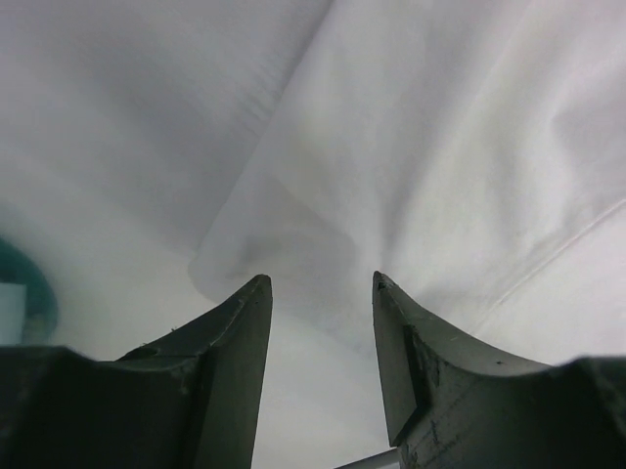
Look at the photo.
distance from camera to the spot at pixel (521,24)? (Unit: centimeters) around 11.1 cm
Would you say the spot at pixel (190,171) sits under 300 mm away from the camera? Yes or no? yes
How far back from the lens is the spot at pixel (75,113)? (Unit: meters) around 0.143 m
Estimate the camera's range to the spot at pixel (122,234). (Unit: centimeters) around 17.9 cm
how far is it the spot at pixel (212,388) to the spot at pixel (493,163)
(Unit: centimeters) around 12.1 cm
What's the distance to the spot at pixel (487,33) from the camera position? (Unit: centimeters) around 11.4 cm
